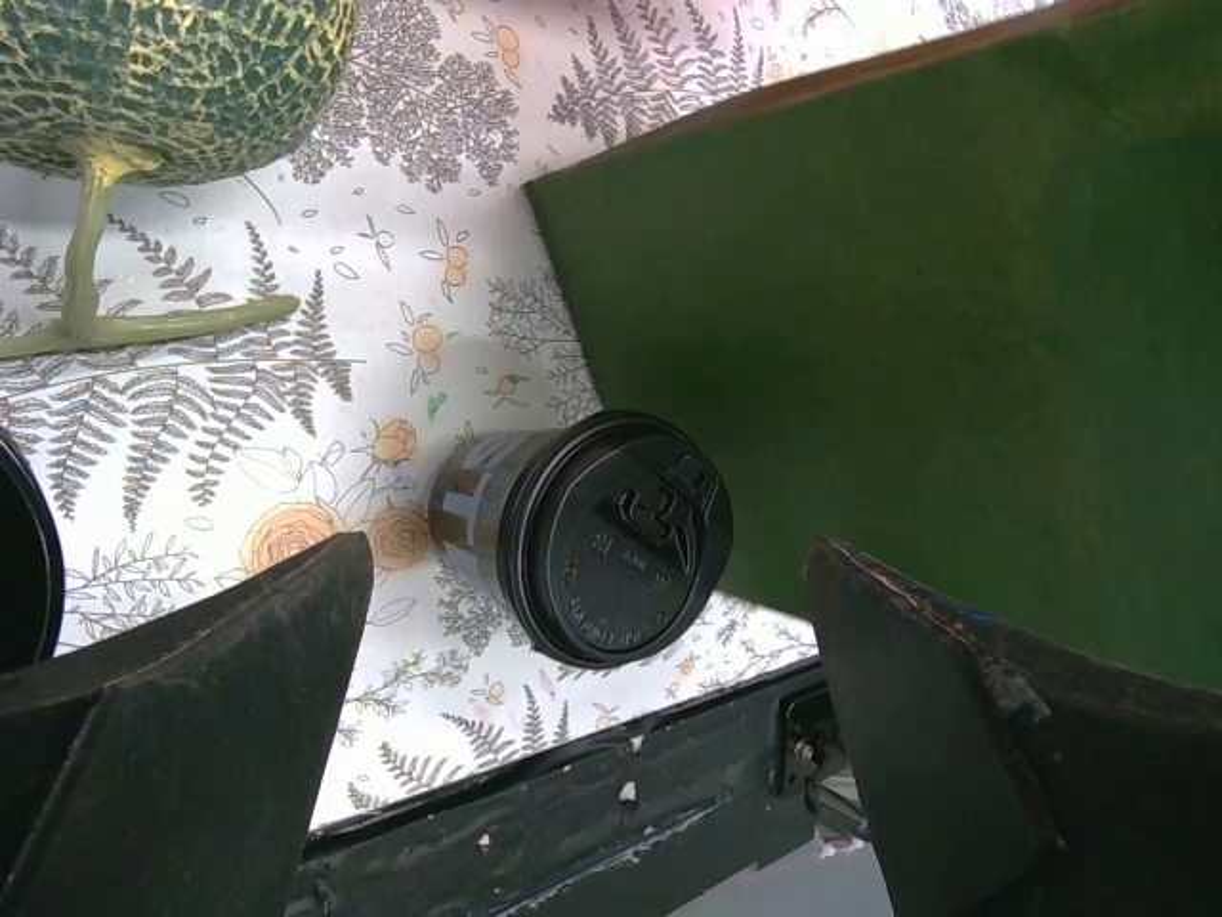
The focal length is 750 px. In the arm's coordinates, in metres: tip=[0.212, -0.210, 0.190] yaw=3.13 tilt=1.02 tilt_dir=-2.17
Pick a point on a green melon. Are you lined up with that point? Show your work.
Green melon: pixel (121, 90)
Where the gripper would land if lowered straight down: (286, 483)
Error right in the picture ≈ -0.065 m
Error up in the picture ≈ 0.094 m
Picture right, in the arm's axes = (cos(yaw), sin(yaw)) = (cos(3.13), sin(3.13)) = (-1.000, 0.012)
Picture up, in the arm's axes = (-sin(yaw), cos(yaw)) = (-0.012, -1.000)
Move = error right · picture right + error up · picture up = -0.065 · (-1.000, 0.012) + 0.094 · (-0.012, -1.000) = (0.064, -0.095) m
Goal = tip + move = (0.212, -0.210) + (0.064, -0.095) = (0.276, -0.305) m
Distance to move = √(0.064² + (-0.095)²) = 0.115 m
Lined up (within 0.02 m)? 0.115 ≥ 0.02, so no
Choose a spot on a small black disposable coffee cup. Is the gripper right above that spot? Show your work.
Small black disposable coffee cup: pixel (596, 524)
Where the gripper would land if lowered straight down: (286, 483)
Error right in the picture ≈ 0.060 m
Error up in the picture ≈ -0.008 m
Picture right, in the arm's axes = (cos(yaw), sin(yaw)) = (cos(3.13), sin(3.13)) = (-1.000, 0.012)
Picture up, in the arm's axes = (-sin(yaw), cos(yaw)) = (-0.012, -1.000)
Move = error right · picture right + error up · picture up = 0.060 · (-1.000, 0.012) + (-0.008) · (-0.012, -1.000) = (-0.060, 0.009) m
Goal = tip + move = (0.212, -0.210) + (-0.060, 0.009) = (0.152, -0.201) m
Distance to move = √((-0.060)² + 0.009²) = 0.061 m
Lined up (within 0.02 m)? 0.061 ≥ 0.02, so no
